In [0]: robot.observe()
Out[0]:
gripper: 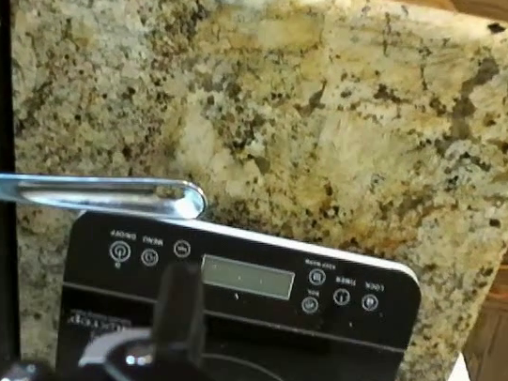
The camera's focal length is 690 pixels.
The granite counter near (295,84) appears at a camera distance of 20.9 in.
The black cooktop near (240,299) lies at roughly 22.4 in from the camera.
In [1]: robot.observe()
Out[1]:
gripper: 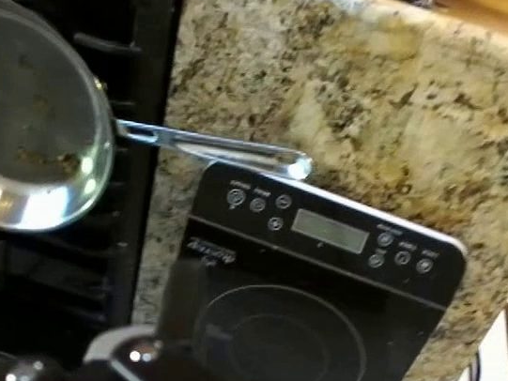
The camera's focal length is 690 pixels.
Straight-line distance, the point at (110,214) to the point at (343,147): 11.2 in.
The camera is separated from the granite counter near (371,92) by 26.7 in.
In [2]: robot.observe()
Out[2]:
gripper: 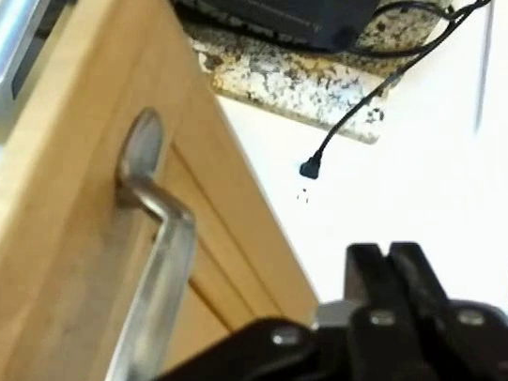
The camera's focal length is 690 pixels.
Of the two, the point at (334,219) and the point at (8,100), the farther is the point at (334,219).
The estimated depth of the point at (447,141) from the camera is 38.1 in.
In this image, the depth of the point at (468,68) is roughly 40.7 in.
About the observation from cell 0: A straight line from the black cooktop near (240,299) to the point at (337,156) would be 5.6 in long.
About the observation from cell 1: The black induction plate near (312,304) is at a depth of 29.8 in.
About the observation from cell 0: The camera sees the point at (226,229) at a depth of 22.0 in.
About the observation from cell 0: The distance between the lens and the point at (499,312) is 71.2 in.
